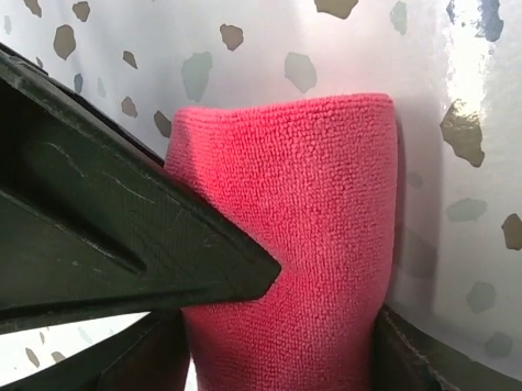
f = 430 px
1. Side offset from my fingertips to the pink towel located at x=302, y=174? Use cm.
0.8 centimetres to the right
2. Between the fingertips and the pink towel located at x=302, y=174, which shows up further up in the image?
the pink towel located at x=302, y=174
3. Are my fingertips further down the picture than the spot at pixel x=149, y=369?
no
